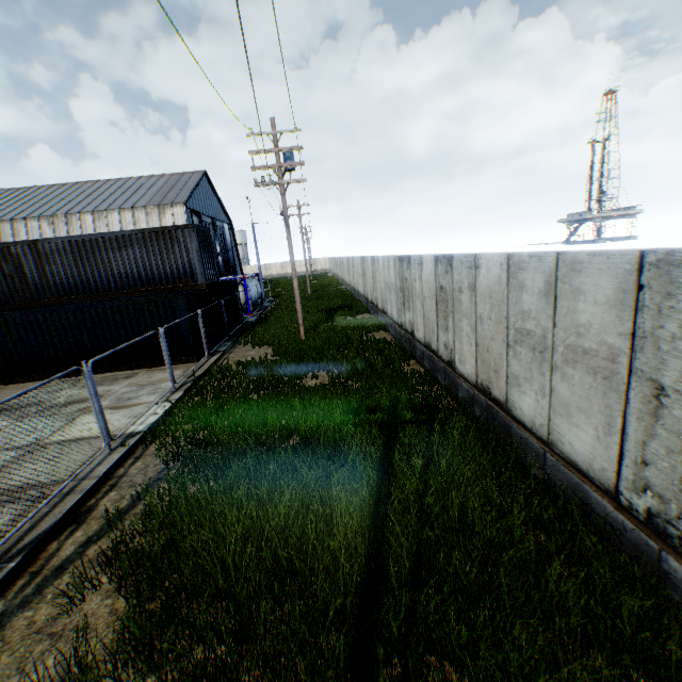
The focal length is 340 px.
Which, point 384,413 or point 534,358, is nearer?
point 534,358

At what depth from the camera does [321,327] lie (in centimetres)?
1819

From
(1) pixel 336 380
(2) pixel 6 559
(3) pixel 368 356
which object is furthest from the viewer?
(3) pixel 368 356

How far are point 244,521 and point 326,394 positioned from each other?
15.7 ft

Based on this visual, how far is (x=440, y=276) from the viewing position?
902cm

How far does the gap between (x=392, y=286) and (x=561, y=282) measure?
415 inches

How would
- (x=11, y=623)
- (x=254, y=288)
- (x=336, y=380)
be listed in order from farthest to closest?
(x=254, y=288), (x=336, y=380), (x=11, y=623)

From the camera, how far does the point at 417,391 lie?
977 centimetres

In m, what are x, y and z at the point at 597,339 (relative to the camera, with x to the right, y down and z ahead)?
(3.07, -0.02, 4.09)

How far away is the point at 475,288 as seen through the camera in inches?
279

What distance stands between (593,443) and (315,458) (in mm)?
4466

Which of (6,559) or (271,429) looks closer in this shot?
(6,559)

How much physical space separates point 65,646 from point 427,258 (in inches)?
400

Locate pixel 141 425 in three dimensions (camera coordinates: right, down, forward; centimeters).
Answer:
(-538, 228, 919)

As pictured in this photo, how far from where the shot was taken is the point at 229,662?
343 centimetres

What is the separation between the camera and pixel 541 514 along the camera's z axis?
457 centimetres

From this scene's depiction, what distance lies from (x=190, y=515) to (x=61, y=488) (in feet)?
10.6

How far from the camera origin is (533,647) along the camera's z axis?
3074mm

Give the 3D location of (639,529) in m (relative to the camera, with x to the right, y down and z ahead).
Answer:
(3.30, 2.08, 3.76)

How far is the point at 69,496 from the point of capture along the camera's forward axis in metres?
6.48

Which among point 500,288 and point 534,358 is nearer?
point 534,358

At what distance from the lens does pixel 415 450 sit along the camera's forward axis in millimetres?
6363

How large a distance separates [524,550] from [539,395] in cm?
230
